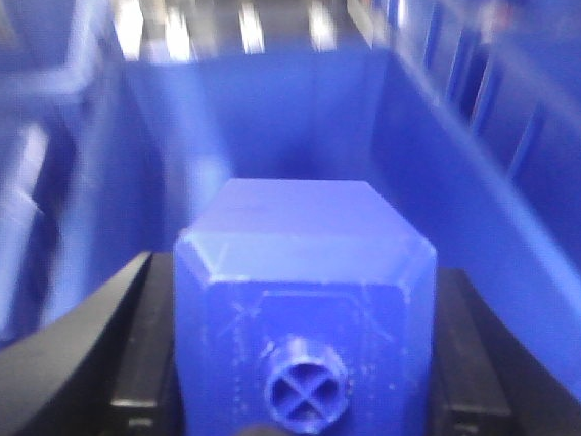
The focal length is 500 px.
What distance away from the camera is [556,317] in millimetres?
361

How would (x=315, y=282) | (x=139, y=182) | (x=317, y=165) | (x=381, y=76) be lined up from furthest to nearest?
1. (x=317, y=165)
2. (x=381, y=76)
3. (x=139, y=182)
4. (x=315, y=282)

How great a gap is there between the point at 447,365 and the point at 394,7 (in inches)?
37.65

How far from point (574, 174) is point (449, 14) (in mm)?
325

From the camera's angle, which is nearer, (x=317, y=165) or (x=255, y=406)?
(x=255, y=406)

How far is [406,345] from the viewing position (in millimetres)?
77

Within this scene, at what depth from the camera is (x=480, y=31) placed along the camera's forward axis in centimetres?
64.0

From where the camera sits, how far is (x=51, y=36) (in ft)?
2.396

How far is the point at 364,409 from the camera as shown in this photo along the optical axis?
8.0cm

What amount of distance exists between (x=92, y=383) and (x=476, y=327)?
6.3 cm

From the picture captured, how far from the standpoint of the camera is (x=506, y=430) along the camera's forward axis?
7.1cm

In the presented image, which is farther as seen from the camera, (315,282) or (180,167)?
(180,167)

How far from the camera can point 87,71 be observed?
50.0 cm

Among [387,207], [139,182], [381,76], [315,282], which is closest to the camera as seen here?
[315,282]

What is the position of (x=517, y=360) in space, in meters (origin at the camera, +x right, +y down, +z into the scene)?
(0.036, 0.022, 0.082)

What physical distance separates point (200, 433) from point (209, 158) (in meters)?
0.603

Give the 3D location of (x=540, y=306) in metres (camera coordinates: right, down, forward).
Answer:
(0.181, 0.064, 0.377)

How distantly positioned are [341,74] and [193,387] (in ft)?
1.912

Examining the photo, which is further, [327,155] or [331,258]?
[327,155]

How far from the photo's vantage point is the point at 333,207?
0.334 ft

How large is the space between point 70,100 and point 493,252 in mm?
411

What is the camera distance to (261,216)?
9.4 centimetres

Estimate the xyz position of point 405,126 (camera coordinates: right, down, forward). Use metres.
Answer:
(0.133, -0.106, 0.586)
